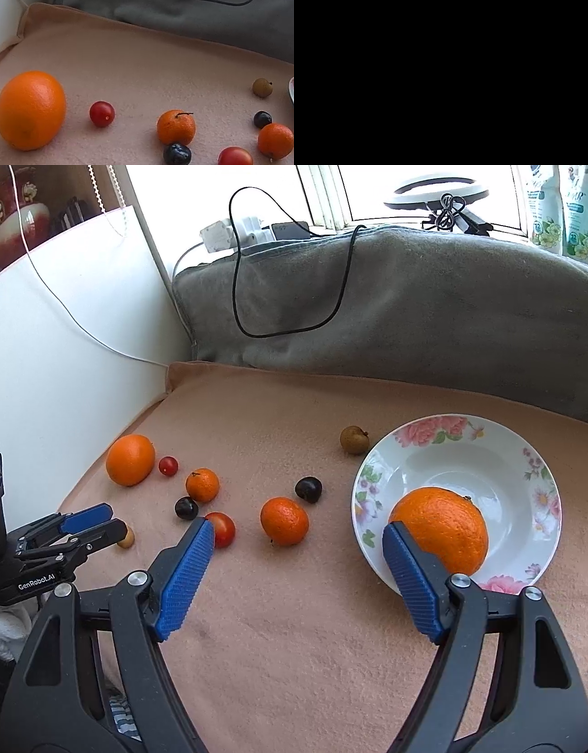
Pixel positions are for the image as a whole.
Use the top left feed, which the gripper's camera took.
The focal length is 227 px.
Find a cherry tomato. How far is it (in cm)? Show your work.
Position in the image: (102, 113)
Endpoints: (92, 104), (111, 123)
Size in the image = √((111 − 92)² + (123 − 104)²) = 27 px
True size ≈ 2.5 cm
Depth = focal length × true size ÷ size in the image = 227 × 2.5 ÷ 27 = 21.0 cm
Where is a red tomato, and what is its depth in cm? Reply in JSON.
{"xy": [235, 161], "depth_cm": 19.2}
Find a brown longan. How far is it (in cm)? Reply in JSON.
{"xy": [263, 87], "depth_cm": 30.5}
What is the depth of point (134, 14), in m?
0.345
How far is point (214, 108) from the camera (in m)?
0.272
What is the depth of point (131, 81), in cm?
27.0
